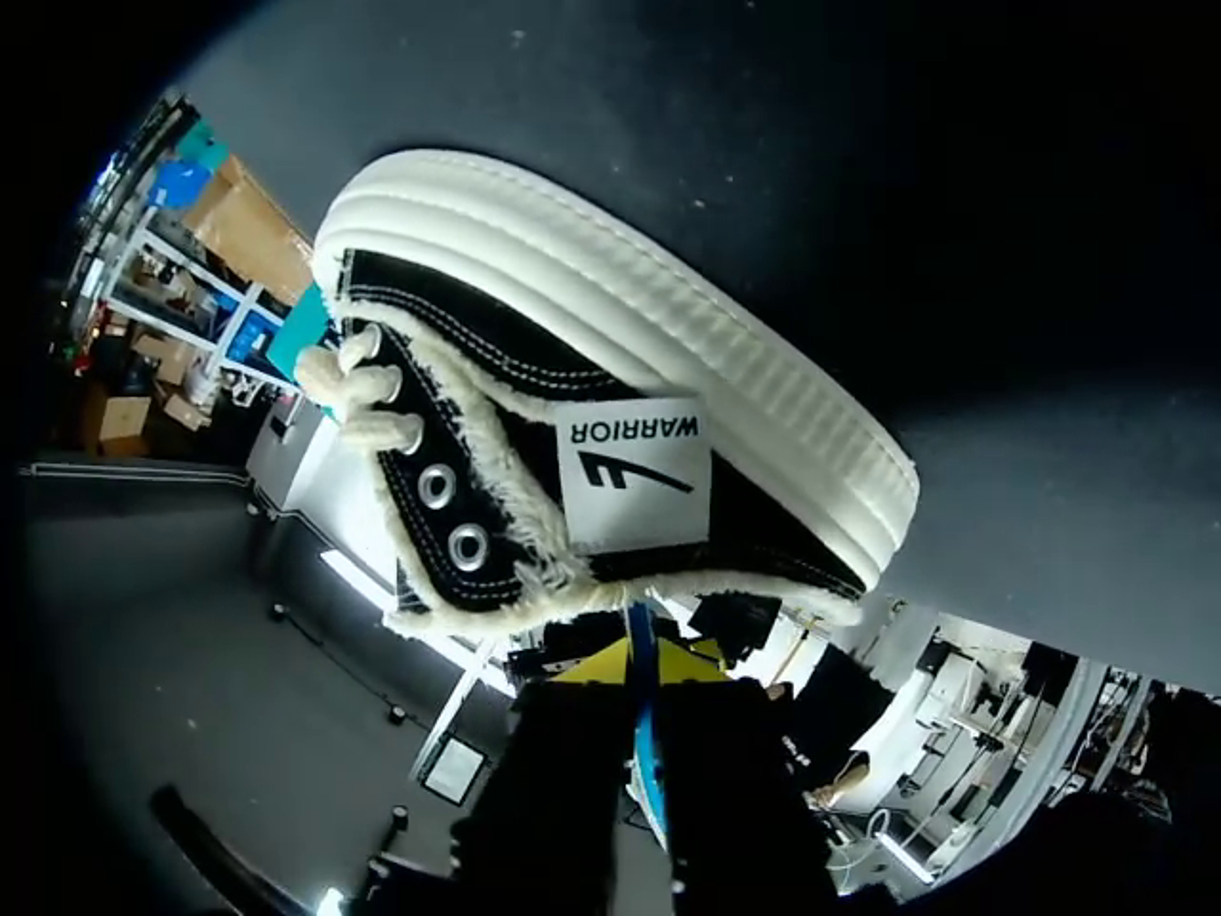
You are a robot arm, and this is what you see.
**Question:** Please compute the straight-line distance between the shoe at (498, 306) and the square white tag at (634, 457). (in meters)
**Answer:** 0.051 m

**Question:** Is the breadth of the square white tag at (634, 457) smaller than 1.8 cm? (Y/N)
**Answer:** N

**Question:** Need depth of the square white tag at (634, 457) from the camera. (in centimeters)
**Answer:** 9.3 cm

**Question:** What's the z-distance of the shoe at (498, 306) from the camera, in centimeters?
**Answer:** 8.8 cm

